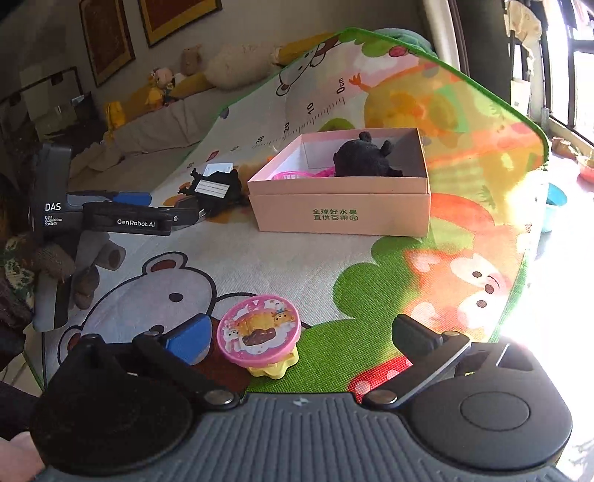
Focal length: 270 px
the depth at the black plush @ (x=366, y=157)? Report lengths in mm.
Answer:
329
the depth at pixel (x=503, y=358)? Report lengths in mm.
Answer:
70
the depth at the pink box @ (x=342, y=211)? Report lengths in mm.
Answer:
288
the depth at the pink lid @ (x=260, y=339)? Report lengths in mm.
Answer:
166
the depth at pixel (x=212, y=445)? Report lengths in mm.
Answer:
41
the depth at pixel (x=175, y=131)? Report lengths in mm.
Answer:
1501
